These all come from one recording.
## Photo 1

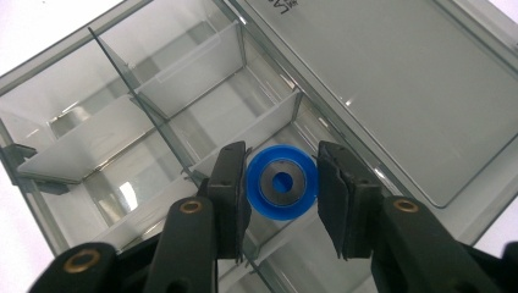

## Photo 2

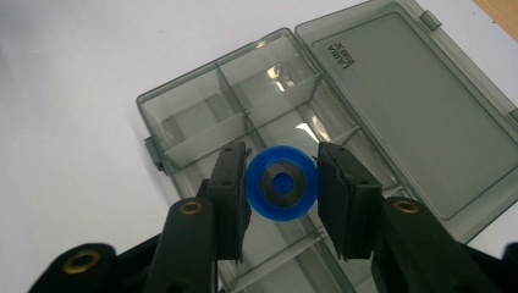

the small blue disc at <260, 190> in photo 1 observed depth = 9.4 centimetres
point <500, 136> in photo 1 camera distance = 15.2 centimetres
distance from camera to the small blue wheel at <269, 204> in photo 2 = 9.3 centimetres
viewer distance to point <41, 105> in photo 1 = 15.4 centimetres
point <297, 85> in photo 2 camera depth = 19.5 centimetres
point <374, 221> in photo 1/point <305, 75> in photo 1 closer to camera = point <374, 221> in photo 1
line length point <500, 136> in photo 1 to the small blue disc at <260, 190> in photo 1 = 15.2 centimetres
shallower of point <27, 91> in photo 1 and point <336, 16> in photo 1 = point <27, 91> in photo 1
